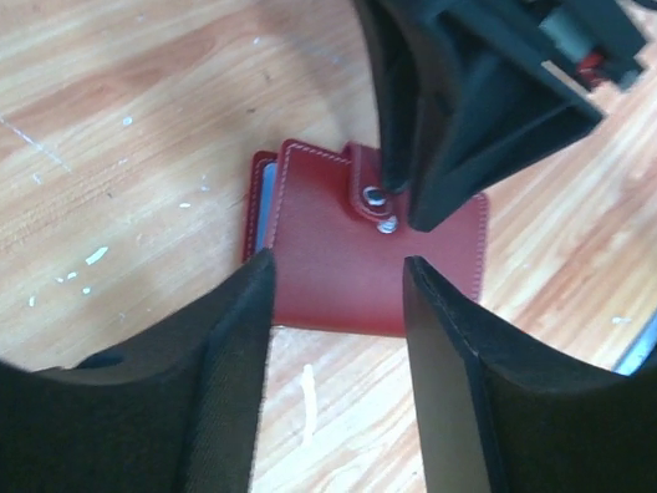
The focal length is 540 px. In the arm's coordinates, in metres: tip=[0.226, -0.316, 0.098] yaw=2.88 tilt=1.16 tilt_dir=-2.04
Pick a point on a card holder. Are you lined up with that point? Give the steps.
Card holder: at (341, 238)
Spot straight below the gripper: (250, 287)
Error right in the image: about 0.030 m
Error up in the image: about 0.019 m
Image right, in the arm's axes = (cos(yaw), sin(yaw)) = (cos(2.88), sin(2.88)) = (-0.966, 0.259)
Image up, in the arm's axes = (-sin(yaw), cos(yaw)) = (-0.259, -0.966)
Move = error right * image right + error up * image up = 0.030 * (-0.966, 0.259) + 0.019 * (-0.259, -0.966) = (-0.034, -0.011) m
Target = tip + move = (0.226, -0.316) + (-0.034, -0.011) = (0.192, -0.327) m
Distance to move = sqrt((-0.034)^2 + (-0.011)^2) = 0.036 m
Lined up (within 0.02 m)? 0.036 >= 0.02, so no
